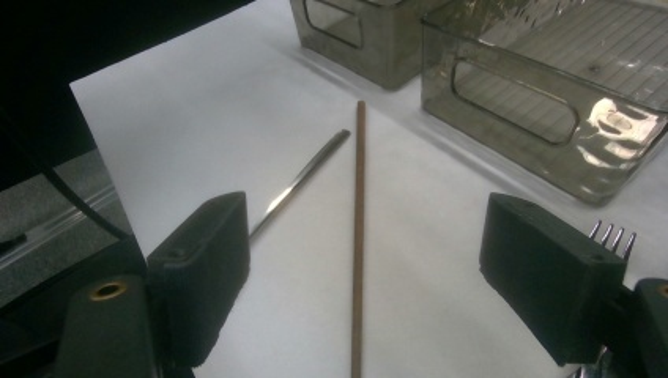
<question>Give me the range from the camera to point <359, 96>. Tell me briefly.</question>
<answer>Point <359, 96> sits 31.3 centimeters from the camera.</answer>
<question>Find the distance between point <561, 300> and the camera. Tell me briefly.</question>
<answer>Point <561, 300> is at a depth of 7.2 centimeters.</answer>
<question>Does point <462, 251> or point <192, 90> sit farther from the camera? Tell me briefly.</question>
<answer>Of the two, point <462, 251> and point <192, 90>, the farther is point <192, 90>.</answer>
